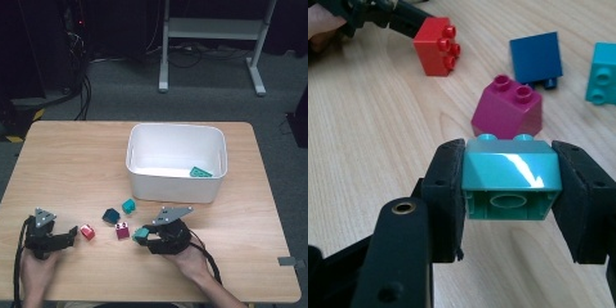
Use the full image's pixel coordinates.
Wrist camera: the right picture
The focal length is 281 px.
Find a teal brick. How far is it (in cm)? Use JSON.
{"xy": [510, 180], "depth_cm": 9.2}
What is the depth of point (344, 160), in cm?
19.0
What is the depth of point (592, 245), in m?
0.078
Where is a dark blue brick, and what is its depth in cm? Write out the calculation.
Location: (536, 58)
Edges: (513, 64), (559, 57)
Size in pixels = √((559 − 513)² + (64 − 57)²) = 47 px
Physical size ≈ 3.0 cm
Distance from the camera = focal length × physical size ÷ size in pixels = 281 × 3.0 ÷ 47 = 17.9 cm
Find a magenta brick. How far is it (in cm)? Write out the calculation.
Location: (509, 106)
Edges: (477, 106), (541, 106)
Size in pixels = 541 − 477 = 64 px
Physical size ≈ 3.8 cm
Distance from the camera = focal length × physical size ÷ size in pixels = 281 × 3.8 ÷ 64 = 16.7 cm
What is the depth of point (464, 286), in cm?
13.3
